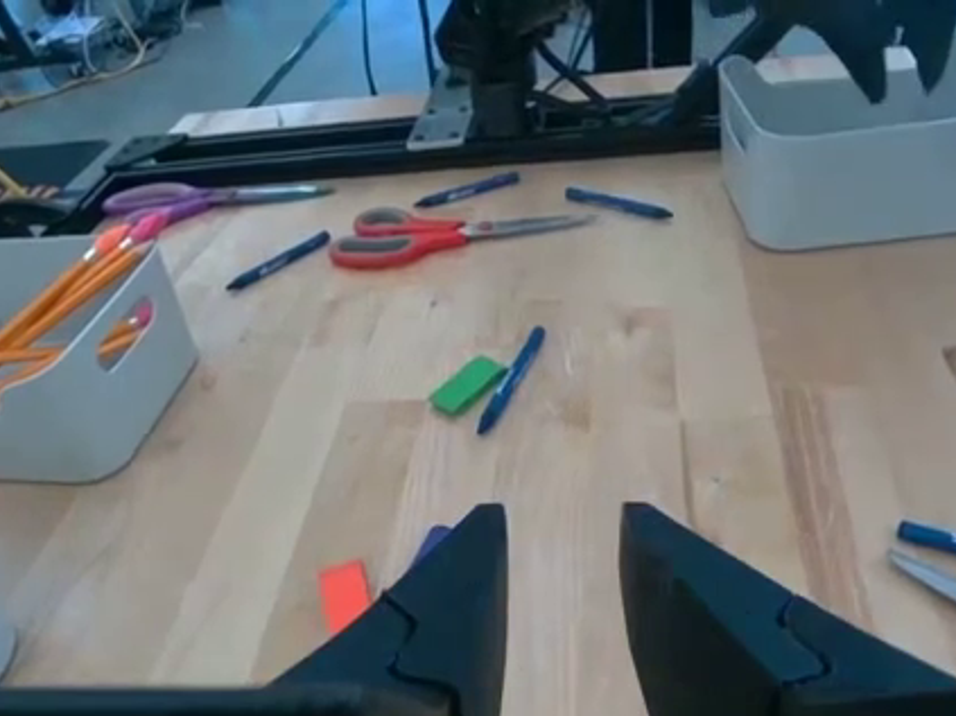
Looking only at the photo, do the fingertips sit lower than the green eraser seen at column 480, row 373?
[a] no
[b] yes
[b]
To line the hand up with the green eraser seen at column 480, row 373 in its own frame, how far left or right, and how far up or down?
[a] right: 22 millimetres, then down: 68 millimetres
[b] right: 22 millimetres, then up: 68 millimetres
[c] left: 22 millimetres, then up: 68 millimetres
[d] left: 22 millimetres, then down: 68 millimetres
[d]
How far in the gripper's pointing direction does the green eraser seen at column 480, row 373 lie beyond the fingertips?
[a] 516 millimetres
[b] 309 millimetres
[b]
